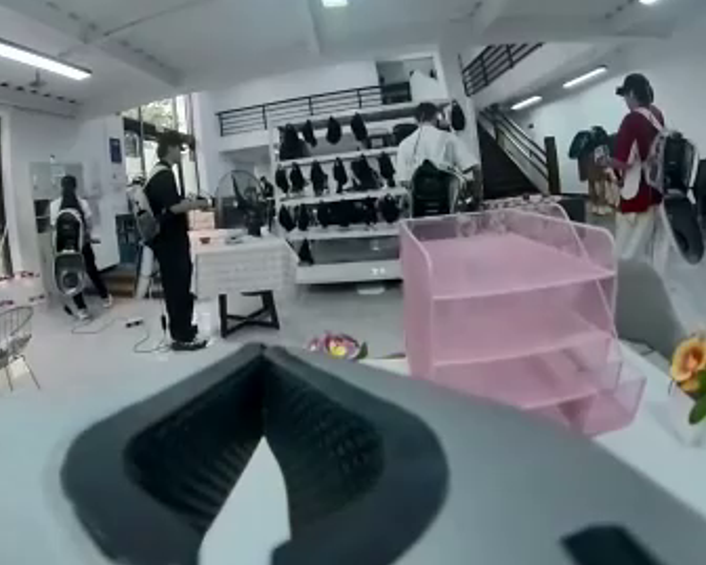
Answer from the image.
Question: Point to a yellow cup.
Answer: This photo doesn't show any yellow cup.

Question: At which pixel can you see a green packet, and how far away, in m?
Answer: There isn't a green packet in this view.

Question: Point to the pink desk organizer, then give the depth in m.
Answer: (517,309), 0.36 m

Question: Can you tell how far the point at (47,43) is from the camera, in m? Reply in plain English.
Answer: I'd estimate 1.46 m.

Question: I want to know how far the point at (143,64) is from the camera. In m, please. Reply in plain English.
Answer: Somewhere near 2.35 m.

